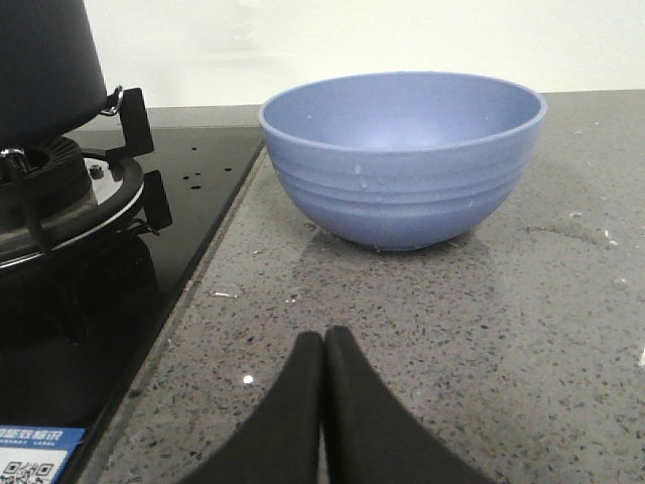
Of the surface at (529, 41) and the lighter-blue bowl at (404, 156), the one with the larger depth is the surface at (529, 41).
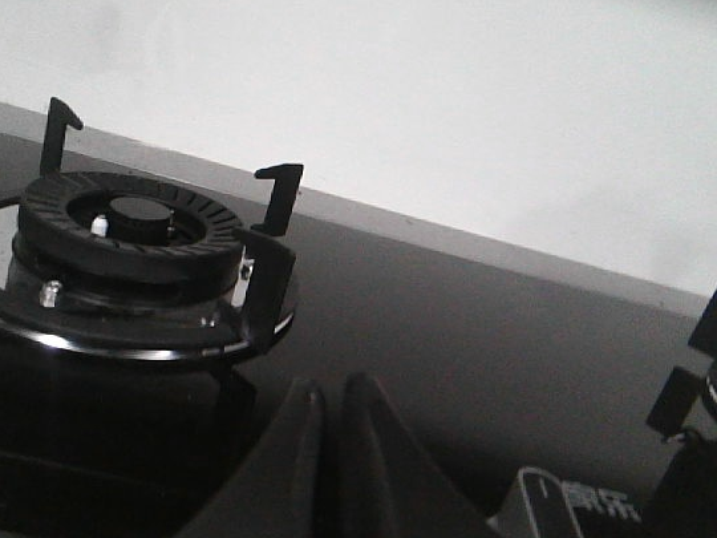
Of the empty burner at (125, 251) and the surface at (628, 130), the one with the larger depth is the surface at (628, 130).
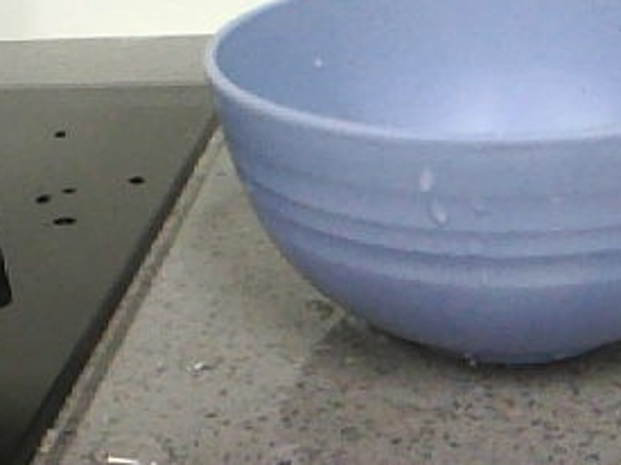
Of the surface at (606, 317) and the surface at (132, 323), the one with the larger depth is the surface at (132, 323).
